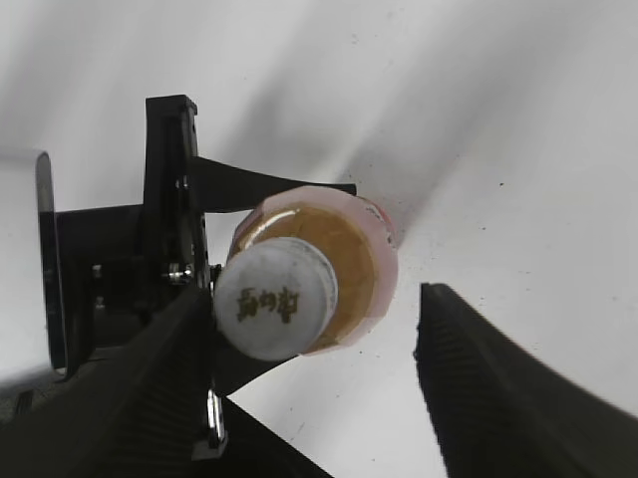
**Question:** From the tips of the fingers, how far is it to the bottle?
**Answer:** 1.1 cm

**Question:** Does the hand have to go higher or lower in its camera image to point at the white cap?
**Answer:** Up

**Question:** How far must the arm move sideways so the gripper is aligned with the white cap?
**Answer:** Left: 1.0 cm

